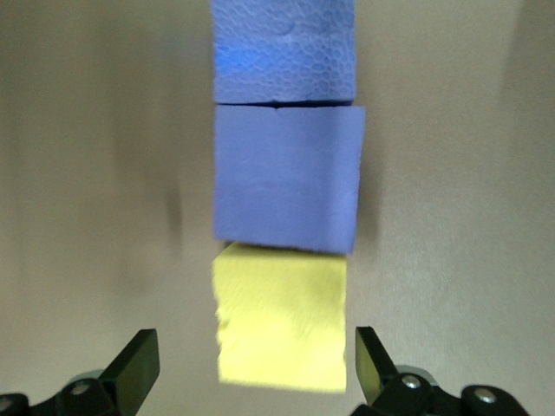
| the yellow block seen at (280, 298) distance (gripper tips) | 0.03 metres. |
